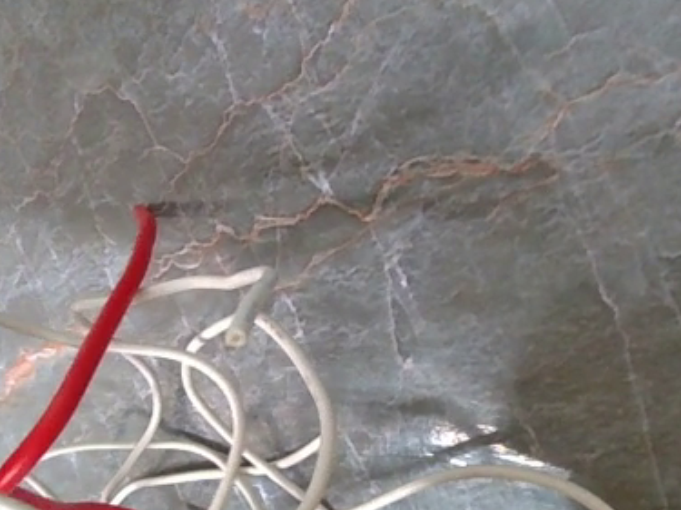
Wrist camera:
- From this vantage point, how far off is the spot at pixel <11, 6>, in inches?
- Maybe 6.1 inches.
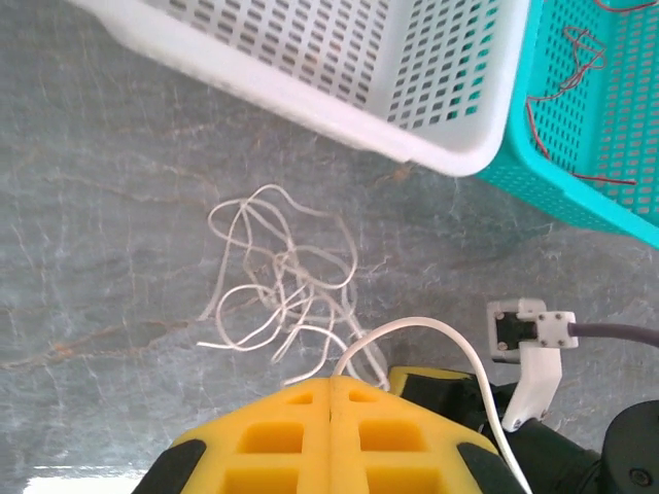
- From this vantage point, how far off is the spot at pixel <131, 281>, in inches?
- Maybe 9.7 inches.
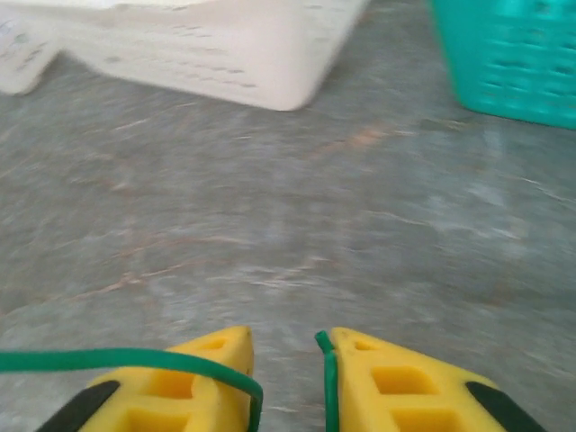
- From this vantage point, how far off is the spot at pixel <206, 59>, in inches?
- Maybe 6.7 inches.
